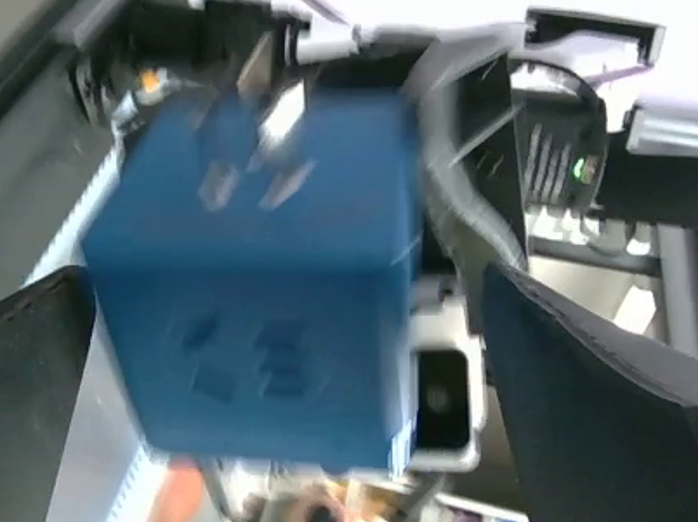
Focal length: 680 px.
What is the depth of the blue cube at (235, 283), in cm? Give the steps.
Real size: about 5.7 cm
Opposite edges: (92, 283), (412, 283)
Size in pixels = 412 - 92 = 320 px
Depth = focal length * real size / size in pixels = 680 * 5.7 / 320 = 12.1 cm
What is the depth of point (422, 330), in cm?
26.8
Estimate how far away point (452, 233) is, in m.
0.191
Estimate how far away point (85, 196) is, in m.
0.557
